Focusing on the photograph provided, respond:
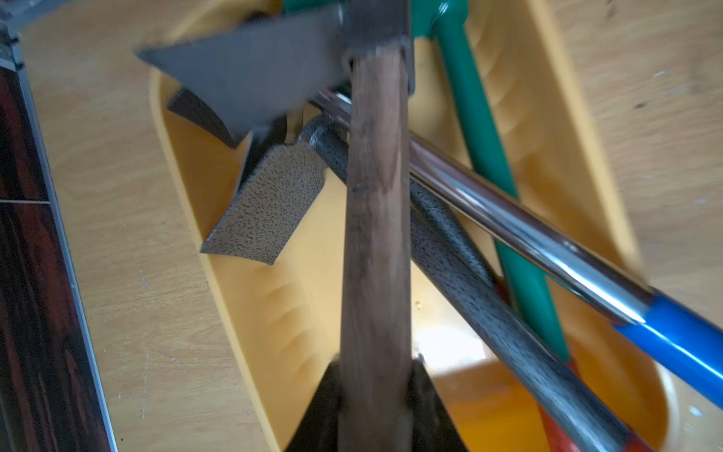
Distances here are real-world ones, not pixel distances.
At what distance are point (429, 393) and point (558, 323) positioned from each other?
111 mm

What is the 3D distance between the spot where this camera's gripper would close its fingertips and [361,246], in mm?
45

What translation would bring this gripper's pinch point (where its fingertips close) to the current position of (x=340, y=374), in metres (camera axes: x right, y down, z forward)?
(-0.009, -0.006, -0.014)

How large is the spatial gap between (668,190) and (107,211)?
518 millimetres

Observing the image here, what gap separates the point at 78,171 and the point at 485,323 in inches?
16.87

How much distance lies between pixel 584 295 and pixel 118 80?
17.03 inches

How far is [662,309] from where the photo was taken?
0.114 metres

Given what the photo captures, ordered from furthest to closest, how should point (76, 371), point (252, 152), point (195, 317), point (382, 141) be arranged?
point (76, 371), point (195, 317), point (252, 152), point (382, 141)

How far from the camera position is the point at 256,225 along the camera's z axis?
19.0 centimetres

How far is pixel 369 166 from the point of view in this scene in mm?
95

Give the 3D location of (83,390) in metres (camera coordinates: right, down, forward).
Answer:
(-0.403, 0.213, 0.356)

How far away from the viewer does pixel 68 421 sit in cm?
33.6

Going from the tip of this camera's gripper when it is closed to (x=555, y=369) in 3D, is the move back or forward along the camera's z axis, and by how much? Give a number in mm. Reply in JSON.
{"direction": "forward", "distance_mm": 26}

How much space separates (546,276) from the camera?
14.6cm

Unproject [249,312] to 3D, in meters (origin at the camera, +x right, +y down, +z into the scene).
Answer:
(-0.091, 0.060, 0.191)

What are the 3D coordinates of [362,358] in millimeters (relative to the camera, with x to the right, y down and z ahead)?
(-2, 39, 82)

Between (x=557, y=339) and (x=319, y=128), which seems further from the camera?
(x=319, y=128)

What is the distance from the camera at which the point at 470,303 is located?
13.8 cm

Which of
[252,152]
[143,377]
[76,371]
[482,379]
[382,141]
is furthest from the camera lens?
[76,371]

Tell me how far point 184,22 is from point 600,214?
27.9 centimetres

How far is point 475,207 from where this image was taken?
0.137m

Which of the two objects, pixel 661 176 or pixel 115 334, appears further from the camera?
pixel 115 334

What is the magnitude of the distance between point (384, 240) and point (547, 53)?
134 mm

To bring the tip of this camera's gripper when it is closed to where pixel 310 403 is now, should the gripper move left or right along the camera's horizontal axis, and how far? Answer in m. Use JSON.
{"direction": "left", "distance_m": 0.017}

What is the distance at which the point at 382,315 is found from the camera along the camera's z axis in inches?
3.27

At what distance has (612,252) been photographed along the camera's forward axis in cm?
13.7
